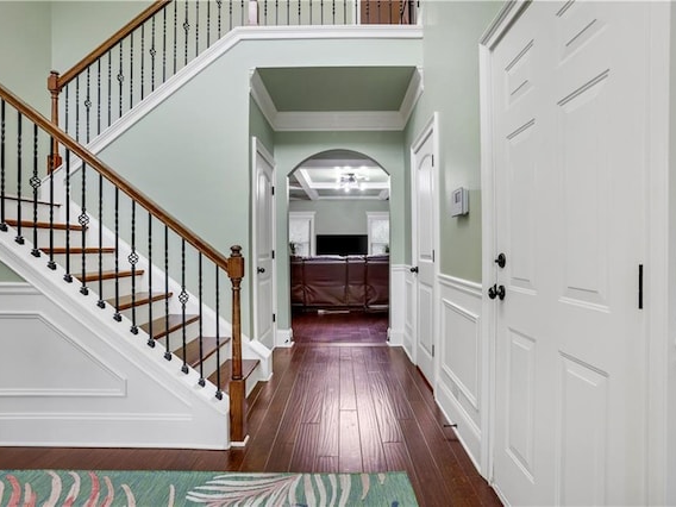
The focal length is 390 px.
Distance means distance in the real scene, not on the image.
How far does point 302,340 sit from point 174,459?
2643 millimetres

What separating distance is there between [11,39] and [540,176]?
196 inches

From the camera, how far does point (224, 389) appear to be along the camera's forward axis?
2.47 m

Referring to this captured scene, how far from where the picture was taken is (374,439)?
7.30 feet

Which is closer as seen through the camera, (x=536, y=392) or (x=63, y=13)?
(x=536, y=392)

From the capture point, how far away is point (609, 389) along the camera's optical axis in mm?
1026

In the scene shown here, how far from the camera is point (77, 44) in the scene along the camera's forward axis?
14.4 ft

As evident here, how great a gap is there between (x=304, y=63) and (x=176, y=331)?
2.38 metres

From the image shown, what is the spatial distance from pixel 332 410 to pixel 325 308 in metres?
4.26

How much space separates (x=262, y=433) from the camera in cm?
234

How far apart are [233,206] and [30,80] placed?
9.26ft

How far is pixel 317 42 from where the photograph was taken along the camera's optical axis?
3279 millimetres

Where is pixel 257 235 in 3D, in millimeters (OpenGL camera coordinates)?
(-724, 168, -3530)

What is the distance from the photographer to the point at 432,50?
2.94 m

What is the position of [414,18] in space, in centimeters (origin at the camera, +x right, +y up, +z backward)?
(80, 243, -398)

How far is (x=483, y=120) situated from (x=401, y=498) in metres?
1.77

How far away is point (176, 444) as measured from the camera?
2.18 m

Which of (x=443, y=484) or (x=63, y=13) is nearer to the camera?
(x=443, y=484)

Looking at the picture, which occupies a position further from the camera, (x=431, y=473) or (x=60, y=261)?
(x=60, y=261)

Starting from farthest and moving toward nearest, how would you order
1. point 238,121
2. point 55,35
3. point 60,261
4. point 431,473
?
1. point 55,35
2. point 238,121
3. point 60,261
4. point 431,473

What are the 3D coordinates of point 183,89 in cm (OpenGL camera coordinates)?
(-128, 136, -326)

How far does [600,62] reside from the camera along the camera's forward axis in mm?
1055

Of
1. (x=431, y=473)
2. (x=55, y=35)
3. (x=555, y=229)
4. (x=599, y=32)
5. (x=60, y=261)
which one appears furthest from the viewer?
(x=55, y=35)
